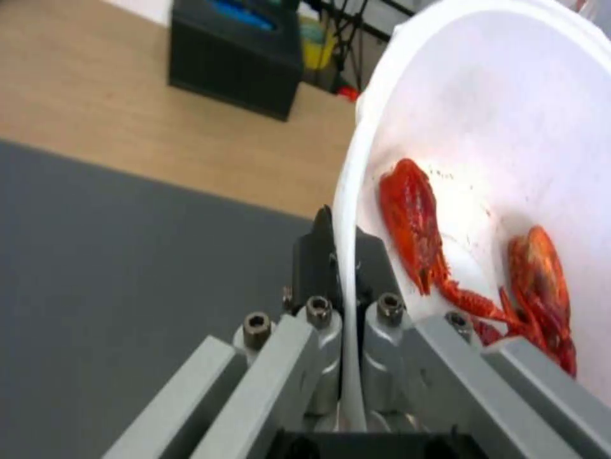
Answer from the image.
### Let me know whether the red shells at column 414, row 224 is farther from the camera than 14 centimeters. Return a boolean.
true

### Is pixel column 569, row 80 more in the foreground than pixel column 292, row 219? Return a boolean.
true

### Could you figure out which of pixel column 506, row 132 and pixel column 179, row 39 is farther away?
Pixel column 179, row 39 is the farther one.

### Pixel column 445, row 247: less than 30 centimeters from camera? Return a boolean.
true

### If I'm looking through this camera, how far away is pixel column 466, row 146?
The camera is 21.6 centimeters from pixel column 466, row 146.

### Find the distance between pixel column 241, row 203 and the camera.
Depth: 44.6 centimeters.

